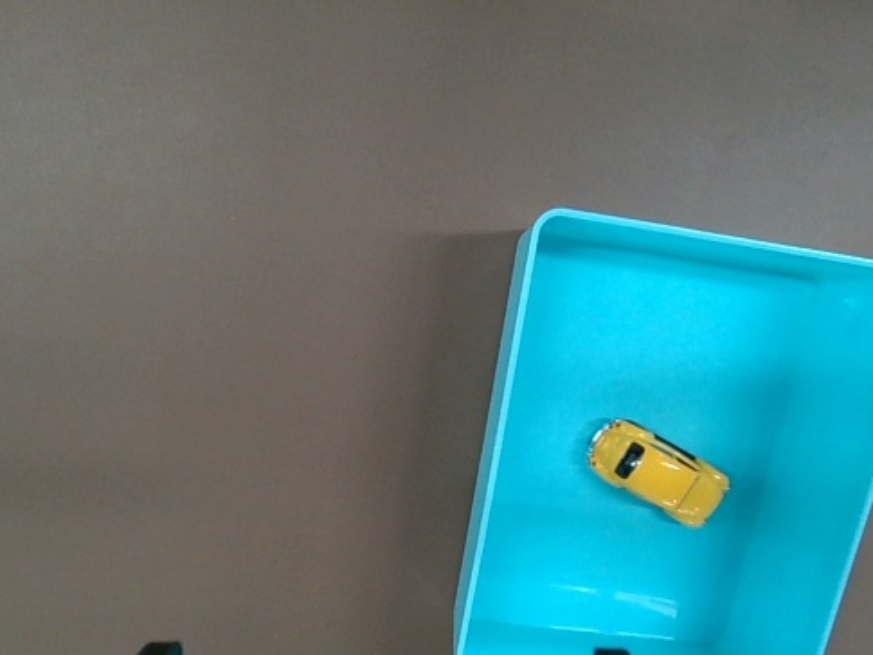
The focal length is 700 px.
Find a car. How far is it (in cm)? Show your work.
Position in the image: (657, 470)
Edge pixels: (594, 437), (718, 507)
Size in pixels = √((718 - 594)² + (507 - 437)²) = 142 px
Real size ≈ 10.2 cm
Depth = focal length · real size / size in pixels = 700 · 10.2 / 142 = 50.3 cm
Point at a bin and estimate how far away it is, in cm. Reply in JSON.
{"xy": [798, 567], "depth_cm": 46.9}
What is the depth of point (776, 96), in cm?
46.4
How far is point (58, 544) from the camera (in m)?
0.511
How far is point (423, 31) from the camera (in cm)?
44.3
